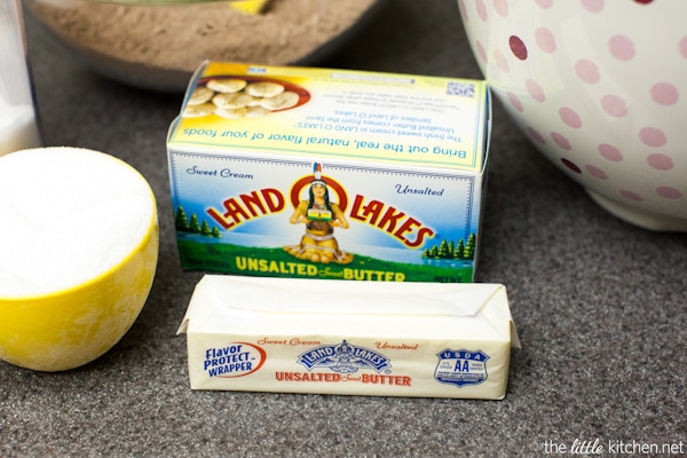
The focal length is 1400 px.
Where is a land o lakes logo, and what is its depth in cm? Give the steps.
Location: (344, 358)
Edge pixels: (298, 356), (388, 361)
Apparent size = √((388 - 298)² + (361 - 356)²) = 90 px
Physical size ≈ 3.4 cm
Depth = focal length · physical size / apparent size = 1400 · 3.4 / 90 = 52.9 cm
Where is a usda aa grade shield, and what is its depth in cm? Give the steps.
Location: (462, 368)
Edge pixels: (436, 368), (486, 366)
Apparent size = √((486 - 436)² + (368 - 366)²) = 50 px
Physical size ≈ 1.9 cm
Depth = focal length · physical size / apparent size = 1400 · 1.9 / 50 = 53.2 cm
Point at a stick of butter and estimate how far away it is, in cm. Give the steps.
Location: (349, 337)
Edge pixels: (178, 332), (519, 341)
Apparent size = √((519 - 178)² + (341 - 332)²) = 341 px
Physical size ≈ 13.0 cm
Depth = focal length · physical size / apparent size = 1400 · 13.0 / 341 = 53.4 cm
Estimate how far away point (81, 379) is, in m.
0.55
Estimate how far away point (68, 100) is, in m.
0.71
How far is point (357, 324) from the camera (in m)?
0.53
